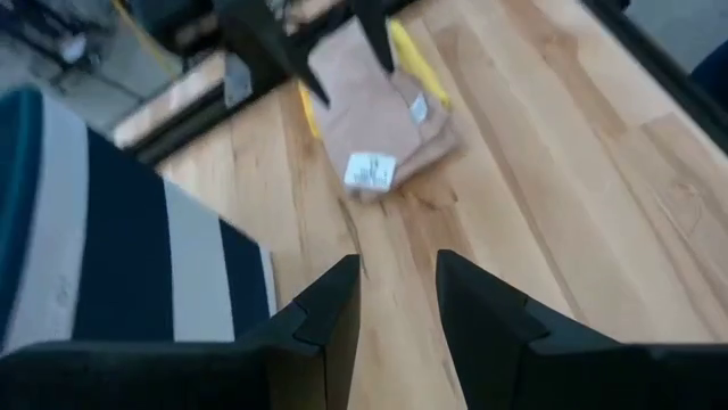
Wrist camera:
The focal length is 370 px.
what's the x/y/z offset of the small white care tag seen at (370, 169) from the fingertips in centimetres? camera axes: x right, y down, z forward -> (-0.7, -5.9, 26.5)
